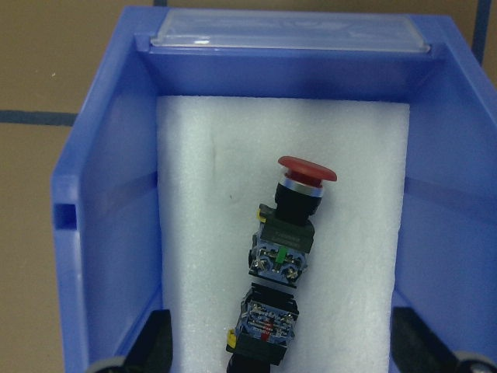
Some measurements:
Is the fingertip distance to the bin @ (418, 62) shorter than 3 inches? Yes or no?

no

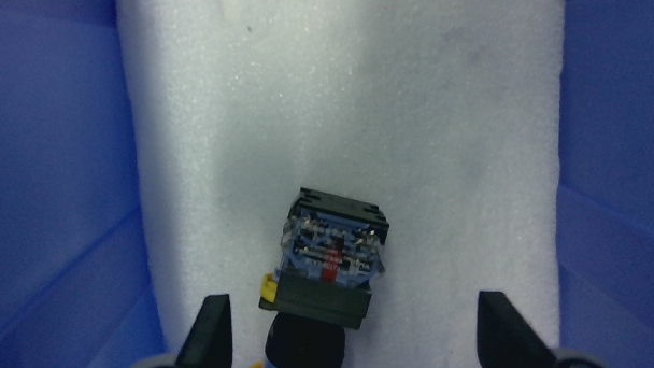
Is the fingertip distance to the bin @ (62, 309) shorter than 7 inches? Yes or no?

yes

